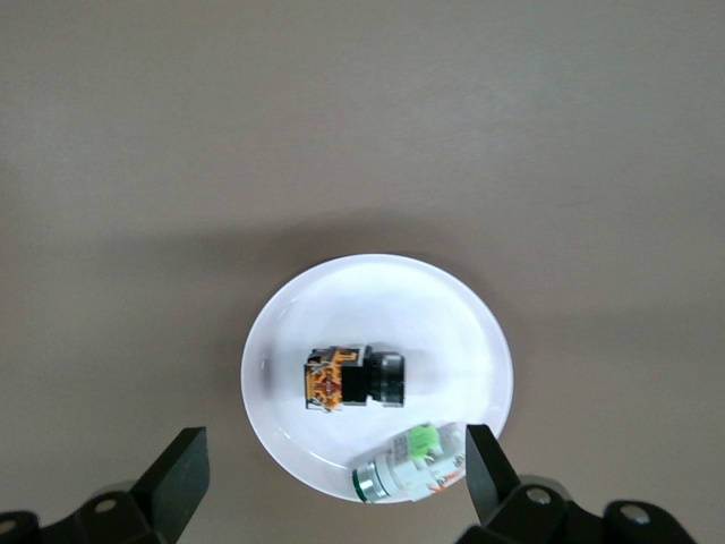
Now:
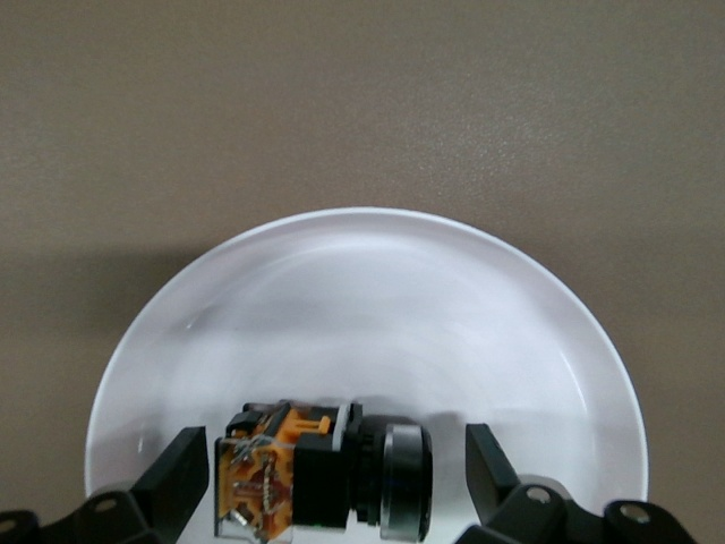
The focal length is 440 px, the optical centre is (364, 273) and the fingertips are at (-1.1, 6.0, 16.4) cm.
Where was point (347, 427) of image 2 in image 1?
[365, 356]
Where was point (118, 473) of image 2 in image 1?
[254, 377]
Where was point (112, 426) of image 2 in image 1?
[251, 355]
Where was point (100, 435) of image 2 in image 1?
[246, 360]
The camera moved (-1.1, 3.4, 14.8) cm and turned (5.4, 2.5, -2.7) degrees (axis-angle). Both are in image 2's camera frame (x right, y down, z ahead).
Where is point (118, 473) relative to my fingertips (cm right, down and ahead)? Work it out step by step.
Match in image 1: (254, 377)
Lens distortion: small
Without the rotation = (254, 377) rotated by (-5.4, -2.5, 2.7) degrees = (224, 417)
Parallax in x = 224 - 118 = 106 px
Pixels from centre = 224 - 364 = -140 px
Depth = (focal length * move right - pixels from centre * move ahead) / parallax = (440 * (-1.1) - (-140) * 14.8) / 106 = (-484 - (-2072)) / 106 = 1588 / 106 = 15.0 cm
Right of the camera = (x - centre x) * depth / focal length = (118 - 364) * 15.0 / 440 = -8.4 cm
Down from the camera = (y - centre y) * depth / focal length = (473 - 273) * 15.0 / 440 = 6.8 cm
From the fingertips = (right, down, depth) - fingertips = (-8.4, 6.8, 15.0) - (-1.1, 6.0, 16.4) = (-7.3, 0.8, -1.4) cm
Is that point where the fingertips would close? no
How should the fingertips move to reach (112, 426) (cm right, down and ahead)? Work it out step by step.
Match in image 1: (251, 355)
Lens distortion: small
Without the rotation = (251, 355) rotated by (-5.4, -2.5, 2.7) degrees = (223, 394)
Parallax in x = 223 - 112 = 111 px
Pixels from centre = 223 - 364 = -141 px
Depth = (focal length * move right - pixels from centre * move ahead) / parallax = (440 * (-1.1) - (-141) * 14.8) / 111 = (-484 - (-2086.8)) / 111 = 1602.8 / 111 = 14.4 cm
Right of the camera = (x - centre x) * depth / focal length = (112 - 364) * 14.4 / 440 = -8.2 cm
Down from the camera = (y - centre y) * depth / focal length = (426 - 273) * 14.4 / 440 = 5.0 cm
From the fingertips = (right, down, depth) - fingertips = (-8.2, 5.0, 14.4) - (-1.1, 6.0, 16.4) = (-7.1, -1.0, -2.0) cm
Is that point where the fingertips would close? no
